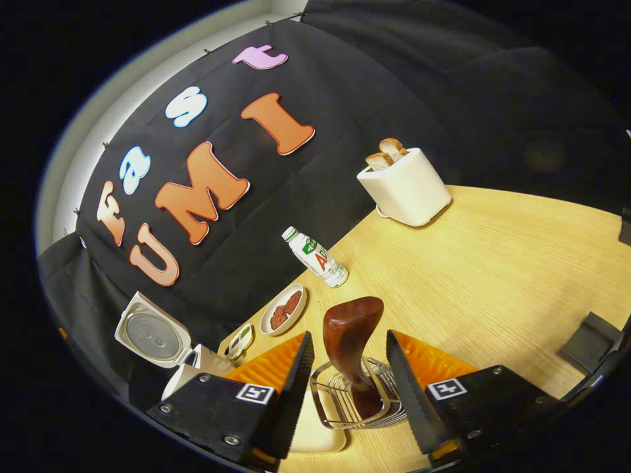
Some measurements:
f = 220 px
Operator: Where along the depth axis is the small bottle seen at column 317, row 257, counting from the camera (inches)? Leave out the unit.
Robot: 18.2
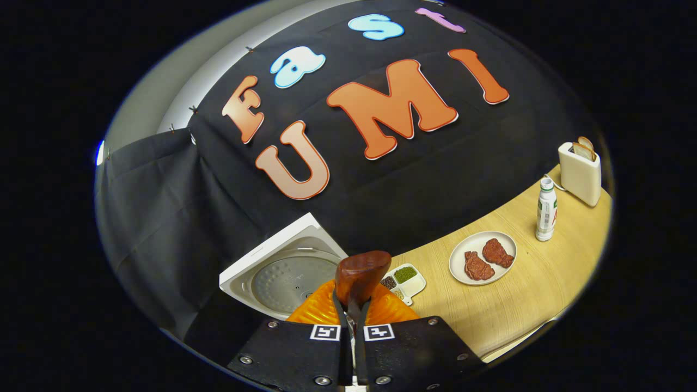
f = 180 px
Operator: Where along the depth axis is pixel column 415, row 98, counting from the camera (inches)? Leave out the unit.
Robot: 16.4
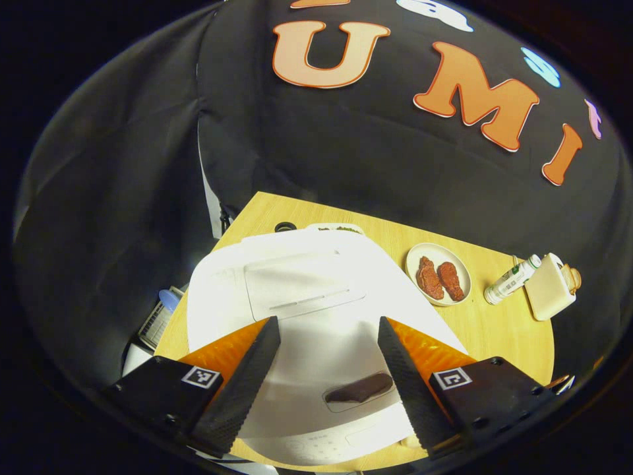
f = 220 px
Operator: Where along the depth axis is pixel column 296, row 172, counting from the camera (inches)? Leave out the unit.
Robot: 23.4
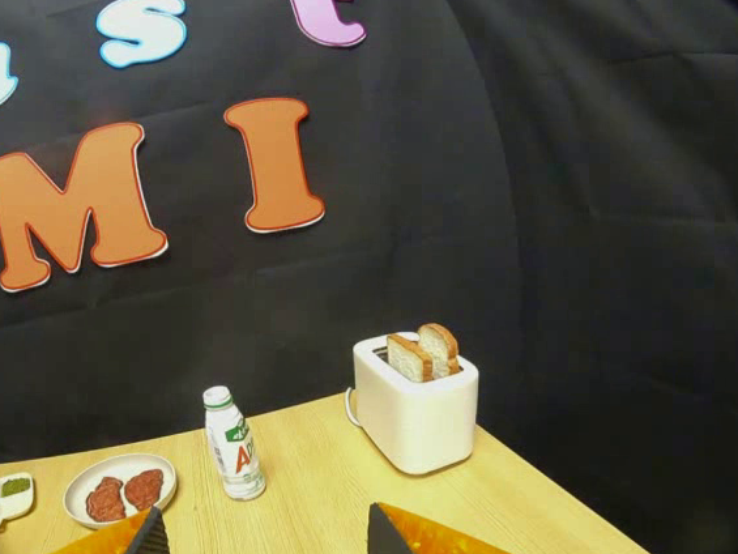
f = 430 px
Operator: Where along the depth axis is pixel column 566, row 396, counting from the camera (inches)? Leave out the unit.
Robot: 33.8
